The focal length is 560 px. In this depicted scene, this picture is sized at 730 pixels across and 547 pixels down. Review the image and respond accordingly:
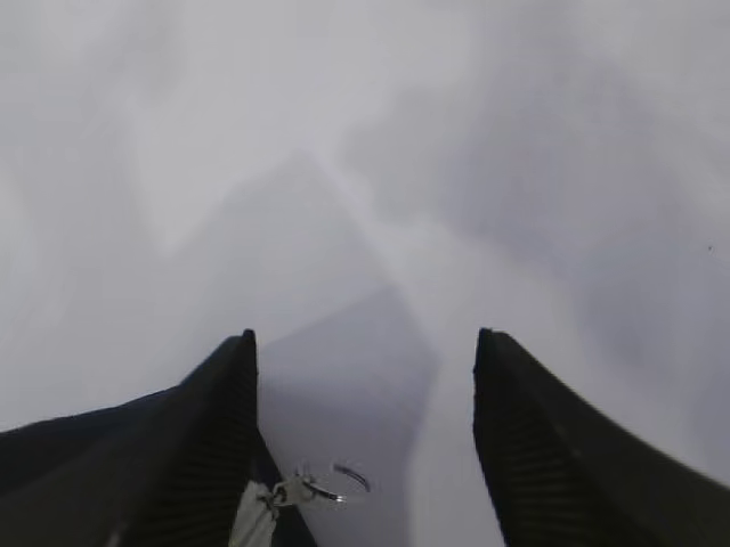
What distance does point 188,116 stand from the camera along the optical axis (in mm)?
381

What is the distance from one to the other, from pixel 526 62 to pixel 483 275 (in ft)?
0.418

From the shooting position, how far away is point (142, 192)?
0.371 meters

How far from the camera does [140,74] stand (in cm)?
41.0

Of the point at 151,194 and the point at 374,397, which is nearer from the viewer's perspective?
the point at 374,397

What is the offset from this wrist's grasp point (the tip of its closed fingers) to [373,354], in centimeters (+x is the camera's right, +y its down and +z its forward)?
(0.4, 2.7, 16.3)

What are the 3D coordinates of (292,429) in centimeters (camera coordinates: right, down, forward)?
(-3.8, 9.0, 28.5)

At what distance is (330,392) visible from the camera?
11.21 inches

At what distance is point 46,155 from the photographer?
413 millimetres

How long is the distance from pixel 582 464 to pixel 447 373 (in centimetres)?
20.0

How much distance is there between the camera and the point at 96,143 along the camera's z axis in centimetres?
40.0

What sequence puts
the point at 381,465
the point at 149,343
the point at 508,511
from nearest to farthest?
the point at 508,511 < the point at 381,465 < the point at 149,343

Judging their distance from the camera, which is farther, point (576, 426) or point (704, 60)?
point (704, 60)

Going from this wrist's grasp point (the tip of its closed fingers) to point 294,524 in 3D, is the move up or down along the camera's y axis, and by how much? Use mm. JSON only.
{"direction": "down", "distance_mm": 98}

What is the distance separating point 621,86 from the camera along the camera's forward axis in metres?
0.292

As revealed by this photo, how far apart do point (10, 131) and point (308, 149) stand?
25.8 centimetres

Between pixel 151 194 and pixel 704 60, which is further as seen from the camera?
pixel 151 194

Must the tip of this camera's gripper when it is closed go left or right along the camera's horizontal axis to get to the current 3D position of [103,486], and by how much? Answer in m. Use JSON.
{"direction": "left", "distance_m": 0.030}

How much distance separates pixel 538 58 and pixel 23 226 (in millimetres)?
358

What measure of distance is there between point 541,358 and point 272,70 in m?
0.250

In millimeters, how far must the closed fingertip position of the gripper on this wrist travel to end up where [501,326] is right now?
162

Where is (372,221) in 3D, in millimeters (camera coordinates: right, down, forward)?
(3, -17, 310)

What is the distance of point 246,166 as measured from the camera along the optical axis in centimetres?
35.1

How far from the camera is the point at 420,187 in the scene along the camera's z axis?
1.011 feet

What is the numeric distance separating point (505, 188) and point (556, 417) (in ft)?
0.724

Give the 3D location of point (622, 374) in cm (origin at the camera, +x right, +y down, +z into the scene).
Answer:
(11.1, 5.3, 24.7)

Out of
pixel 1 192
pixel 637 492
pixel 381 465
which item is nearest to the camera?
pixel 637 492
